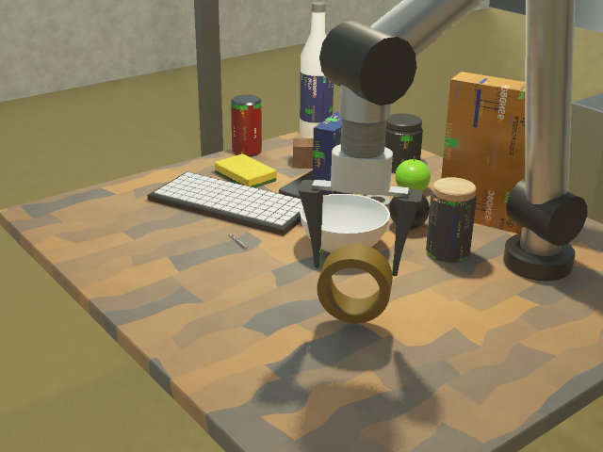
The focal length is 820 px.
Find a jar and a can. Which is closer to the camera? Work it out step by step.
Jar: at (451, 219), depth ≈ 133.5 cm
Can: at (246, 124), depth ≈ 174.7 cm
Depths: 133.5 < 174.7
Answer: jar
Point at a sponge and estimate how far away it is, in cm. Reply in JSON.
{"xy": [245, 170], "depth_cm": 165.3}
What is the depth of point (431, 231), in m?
1.367
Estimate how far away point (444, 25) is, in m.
1.037
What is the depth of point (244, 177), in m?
1.625
